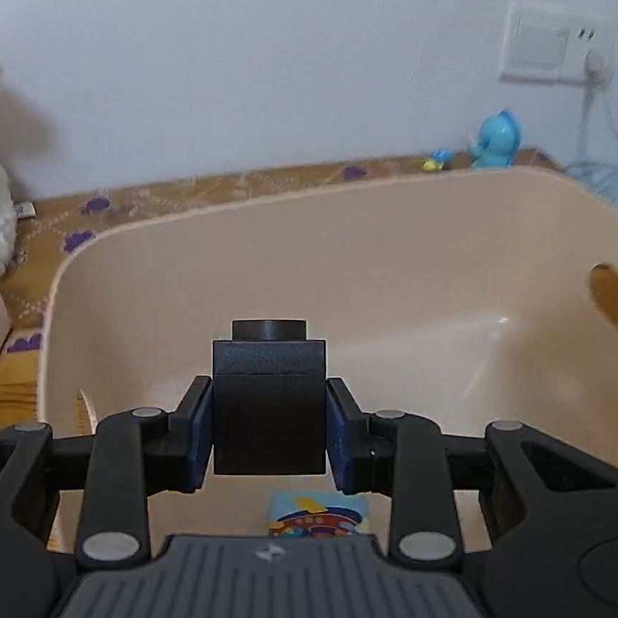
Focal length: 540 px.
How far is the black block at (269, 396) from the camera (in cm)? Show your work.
Actual size ≈ 4.3 cm
Edge pixels: (269, 320), (269, 475)
Apparent size = 475 − 320 = 155 px
Distance from the camera = focal length × actual size / apparent size = 540 × 4.3 / 155 = 15.0 cm
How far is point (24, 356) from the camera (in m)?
0.337
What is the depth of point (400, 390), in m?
0.318
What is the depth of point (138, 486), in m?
0.076
